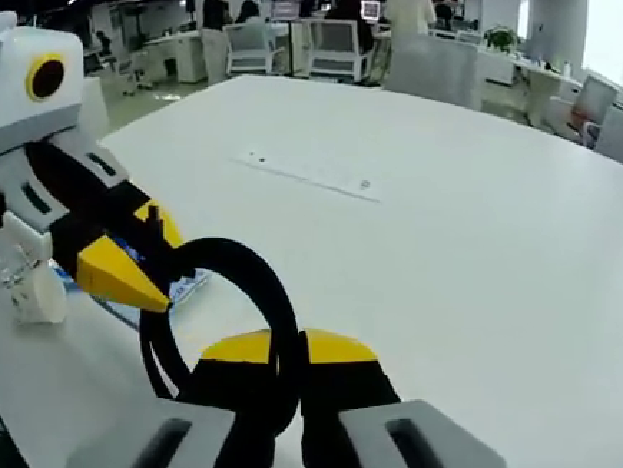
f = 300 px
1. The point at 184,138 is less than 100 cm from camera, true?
yes
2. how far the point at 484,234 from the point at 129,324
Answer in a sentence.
The segment joining the point at 484,234 and the point at 129,324 has a length of 47.9 cm.
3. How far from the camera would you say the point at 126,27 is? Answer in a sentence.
The point at 126,27 lies at roughly 391.9 cm from the camera.
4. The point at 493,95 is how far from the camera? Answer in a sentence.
From the lens, the point at 493,95 is about 378.7 cm away.
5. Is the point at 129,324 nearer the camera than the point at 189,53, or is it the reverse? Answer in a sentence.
Weighing the point at 129,324 against the point at 189,53 for camera distance, the nearer is the point at 129,324.
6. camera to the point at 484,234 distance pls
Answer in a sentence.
The z-distance from the camera to the point at 484,234 is 39.8 cm.
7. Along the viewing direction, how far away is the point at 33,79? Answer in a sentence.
The range from the camera to the point at 33,79 is 8.9 cm.
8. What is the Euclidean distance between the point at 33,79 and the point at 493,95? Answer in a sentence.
The point at 33,79 and the point at 493,95 are 520.6 cm apart.
